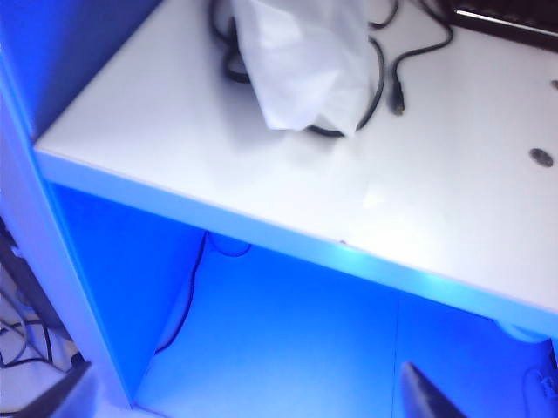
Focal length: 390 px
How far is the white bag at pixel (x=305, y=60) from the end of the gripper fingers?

About 19.4 centimeters from the white bag at pixel (x=305, y=60).

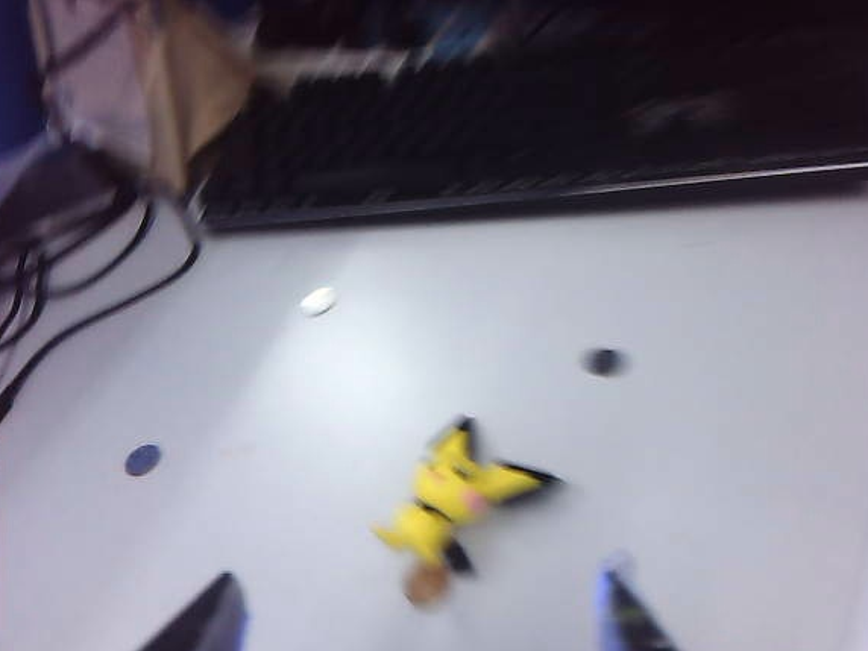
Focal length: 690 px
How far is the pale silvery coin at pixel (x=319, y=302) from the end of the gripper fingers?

About 34.4 centimeters from the pale silvery coin at pixel (x=319, y=302).

